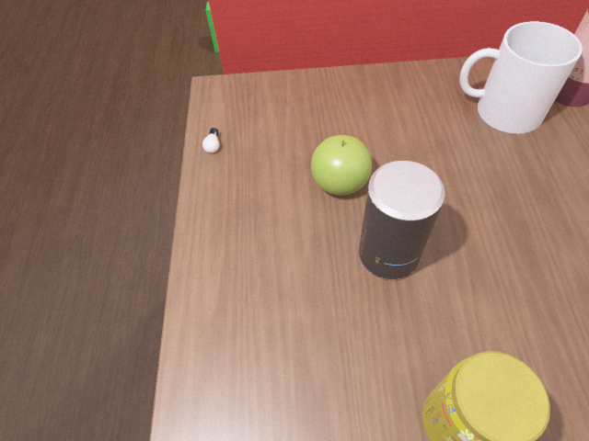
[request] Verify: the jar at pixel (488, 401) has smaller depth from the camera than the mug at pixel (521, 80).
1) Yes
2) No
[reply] 1)
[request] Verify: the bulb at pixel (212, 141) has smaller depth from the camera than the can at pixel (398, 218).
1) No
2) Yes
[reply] 1)
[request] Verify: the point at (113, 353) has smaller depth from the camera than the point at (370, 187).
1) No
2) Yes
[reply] 1)
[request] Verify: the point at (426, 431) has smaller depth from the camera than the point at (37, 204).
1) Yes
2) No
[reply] 1)
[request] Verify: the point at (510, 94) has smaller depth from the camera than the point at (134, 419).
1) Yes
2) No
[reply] 1)
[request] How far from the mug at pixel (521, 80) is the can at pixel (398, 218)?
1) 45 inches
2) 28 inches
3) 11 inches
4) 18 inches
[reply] 3)
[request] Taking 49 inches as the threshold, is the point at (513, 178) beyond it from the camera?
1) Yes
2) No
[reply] 2)
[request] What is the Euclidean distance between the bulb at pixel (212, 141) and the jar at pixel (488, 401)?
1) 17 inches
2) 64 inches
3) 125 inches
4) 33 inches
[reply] 1)
